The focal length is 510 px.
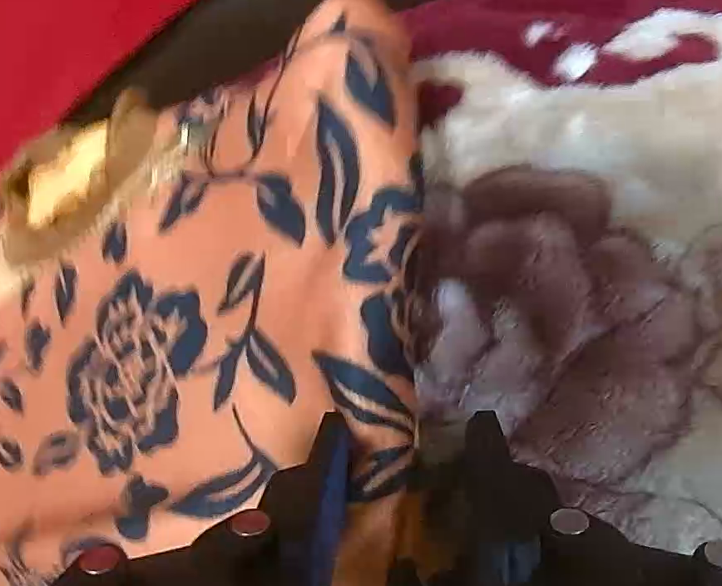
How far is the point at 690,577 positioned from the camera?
5.7 cm

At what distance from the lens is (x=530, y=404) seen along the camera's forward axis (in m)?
0.134

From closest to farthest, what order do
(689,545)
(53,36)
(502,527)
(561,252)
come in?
(502,527) < (689,545) < (561,252) < (53,36)

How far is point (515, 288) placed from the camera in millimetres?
148

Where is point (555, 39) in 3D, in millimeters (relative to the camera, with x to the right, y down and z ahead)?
(78, -105, 182)

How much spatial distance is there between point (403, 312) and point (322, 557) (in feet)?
0.219

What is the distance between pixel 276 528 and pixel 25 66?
0.452 meters

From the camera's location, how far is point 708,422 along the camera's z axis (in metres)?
0.107

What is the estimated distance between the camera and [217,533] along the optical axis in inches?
3.01

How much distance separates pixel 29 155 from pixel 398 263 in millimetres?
325

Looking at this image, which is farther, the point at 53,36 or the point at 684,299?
the point at 53,36

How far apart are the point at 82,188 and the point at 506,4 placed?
257mm

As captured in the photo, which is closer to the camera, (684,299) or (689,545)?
(689,545)

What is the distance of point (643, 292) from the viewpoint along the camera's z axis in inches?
5.09

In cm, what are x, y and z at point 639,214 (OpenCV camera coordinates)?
(8.5, -2.4, 13.9)

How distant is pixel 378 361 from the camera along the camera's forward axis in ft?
0.405

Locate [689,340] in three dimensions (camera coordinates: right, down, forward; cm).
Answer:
(8.8, 1.3, 11.7)

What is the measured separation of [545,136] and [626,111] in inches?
1.28

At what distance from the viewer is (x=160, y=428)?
0.506 feet

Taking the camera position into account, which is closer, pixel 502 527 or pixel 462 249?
pixel 502 527

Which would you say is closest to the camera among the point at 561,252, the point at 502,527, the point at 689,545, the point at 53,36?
the point at 502,527

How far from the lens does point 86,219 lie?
0.255 metres

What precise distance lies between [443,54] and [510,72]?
0.032 m
